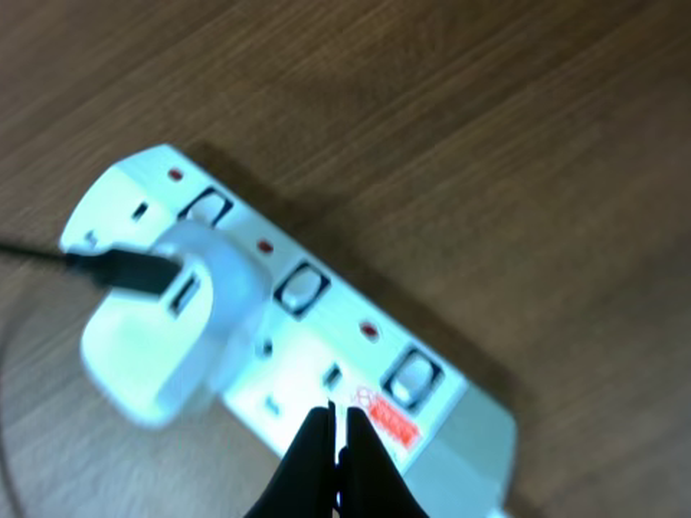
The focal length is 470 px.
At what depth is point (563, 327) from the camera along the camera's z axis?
186 millimetres

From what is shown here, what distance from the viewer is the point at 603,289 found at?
0.186 meters

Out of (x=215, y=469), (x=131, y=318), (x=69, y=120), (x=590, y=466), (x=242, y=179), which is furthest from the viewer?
(x=69, y=120)

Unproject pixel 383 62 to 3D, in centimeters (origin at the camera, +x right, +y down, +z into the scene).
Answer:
(1.8, -9.2, 21.9)

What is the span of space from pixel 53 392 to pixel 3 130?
148mm

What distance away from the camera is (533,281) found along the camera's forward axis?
191 mm

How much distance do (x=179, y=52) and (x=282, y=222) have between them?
0.111m

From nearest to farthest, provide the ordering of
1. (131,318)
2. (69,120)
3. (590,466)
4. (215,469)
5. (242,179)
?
(131,318)
(590,466)
(215,469)
(242,179)
(69,120)

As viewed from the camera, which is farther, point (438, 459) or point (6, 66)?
point (6, 66)

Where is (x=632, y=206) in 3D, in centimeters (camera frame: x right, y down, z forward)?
(11.6, -2.1, 18.9)

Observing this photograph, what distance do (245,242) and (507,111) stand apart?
127mm

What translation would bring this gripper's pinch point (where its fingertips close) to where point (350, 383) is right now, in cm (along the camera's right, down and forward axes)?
(0.4, 1.1, 7.8)

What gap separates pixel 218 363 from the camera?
16.0 centimetres

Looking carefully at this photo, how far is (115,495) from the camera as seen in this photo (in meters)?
0.208

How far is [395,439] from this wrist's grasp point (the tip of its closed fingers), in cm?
7.9

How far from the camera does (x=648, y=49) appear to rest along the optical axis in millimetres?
198

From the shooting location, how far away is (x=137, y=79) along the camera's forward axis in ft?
0.795

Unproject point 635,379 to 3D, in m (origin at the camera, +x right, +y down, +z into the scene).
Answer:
(0.111, 0.046, 0.179)

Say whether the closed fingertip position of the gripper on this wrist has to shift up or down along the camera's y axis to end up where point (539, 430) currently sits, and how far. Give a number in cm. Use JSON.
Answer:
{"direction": "down", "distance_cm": 3.2}

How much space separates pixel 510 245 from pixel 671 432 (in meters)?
0.090

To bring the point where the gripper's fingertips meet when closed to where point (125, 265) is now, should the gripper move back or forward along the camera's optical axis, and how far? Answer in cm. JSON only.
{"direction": "forward", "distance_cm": 3.8}

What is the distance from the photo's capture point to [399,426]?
0.167m

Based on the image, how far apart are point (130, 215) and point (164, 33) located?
109 mm

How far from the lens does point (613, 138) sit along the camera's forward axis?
195mm

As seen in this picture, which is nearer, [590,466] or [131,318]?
[131,318]

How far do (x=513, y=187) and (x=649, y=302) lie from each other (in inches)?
2.72
